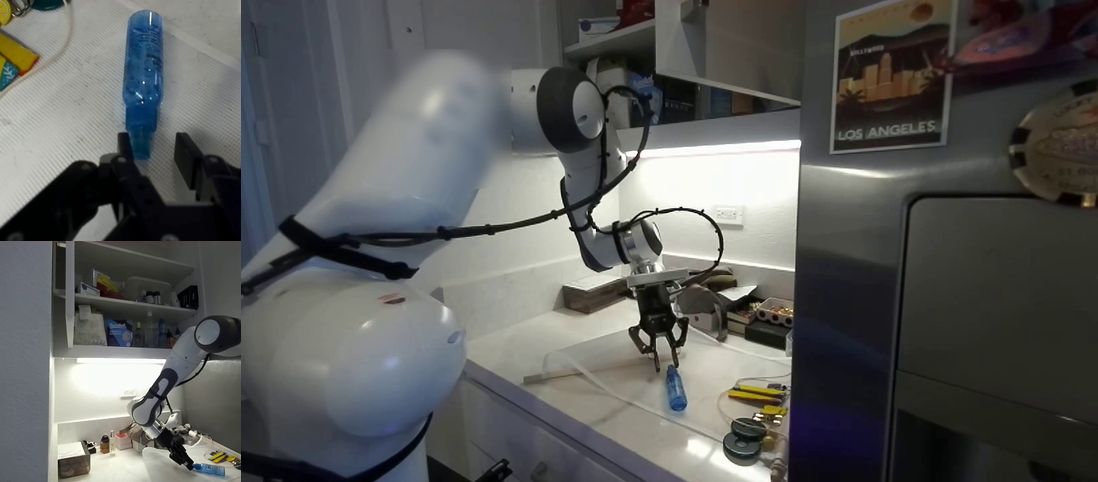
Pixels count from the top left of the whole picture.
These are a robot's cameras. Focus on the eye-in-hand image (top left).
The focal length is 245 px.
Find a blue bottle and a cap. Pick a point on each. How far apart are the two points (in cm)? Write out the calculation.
Blue bottle: pixel (143, 66), depth ~ 18.9 cm
Cap: pixel (141, 144), depth ~ 17.2 cm
Offset across the image ~ 5.8 cm
Depth offset = 18.9 - 17.2 = 1.7 cm
Total distance = sqrt(offset across the image**2 + depth offset**2) = sqrt(5.8**2 + 1.7**2) = 6.0 cm
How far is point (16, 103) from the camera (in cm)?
21.0
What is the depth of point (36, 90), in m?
0.21
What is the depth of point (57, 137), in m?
0.19
